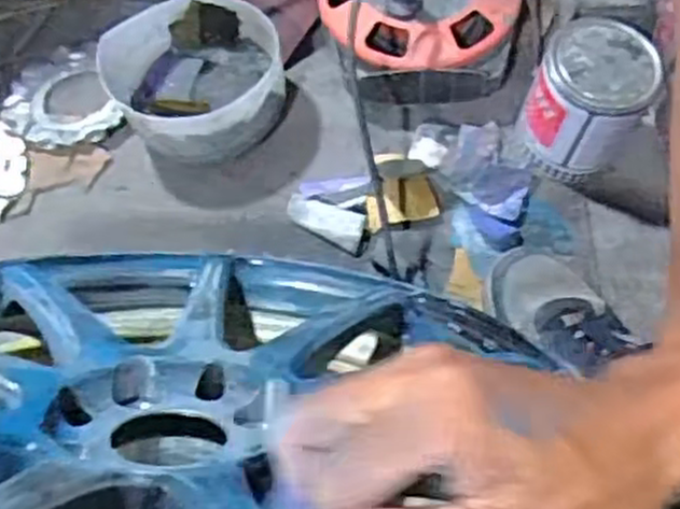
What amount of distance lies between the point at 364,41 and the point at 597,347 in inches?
14.13

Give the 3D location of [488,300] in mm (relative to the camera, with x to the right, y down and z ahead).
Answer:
(133, 38, 737)

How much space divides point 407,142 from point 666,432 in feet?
1.819

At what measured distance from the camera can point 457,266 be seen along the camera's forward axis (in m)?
0.769

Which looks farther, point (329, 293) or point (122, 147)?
point (122, 147)

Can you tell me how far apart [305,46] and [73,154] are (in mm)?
252

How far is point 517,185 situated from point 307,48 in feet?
0.861

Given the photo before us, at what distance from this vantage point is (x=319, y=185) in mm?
791

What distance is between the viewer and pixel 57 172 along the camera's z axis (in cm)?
83.0

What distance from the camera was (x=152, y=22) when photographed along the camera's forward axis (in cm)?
80.0

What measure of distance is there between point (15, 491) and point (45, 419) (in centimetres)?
11.0

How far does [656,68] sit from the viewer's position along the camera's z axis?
2.279ft

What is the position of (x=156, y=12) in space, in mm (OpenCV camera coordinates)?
(-173, -234, 793)

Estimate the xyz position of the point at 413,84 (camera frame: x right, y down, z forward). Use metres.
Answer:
(0.073, -0.167, 0.798)

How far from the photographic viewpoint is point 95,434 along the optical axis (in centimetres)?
45.6

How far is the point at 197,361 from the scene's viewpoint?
20.20 inches

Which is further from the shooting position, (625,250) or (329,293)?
(625,250)

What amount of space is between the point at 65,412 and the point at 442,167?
1.441 feet

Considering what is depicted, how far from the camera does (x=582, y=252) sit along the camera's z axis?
0.775 meters

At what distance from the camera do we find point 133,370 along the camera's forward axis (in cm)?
50.4
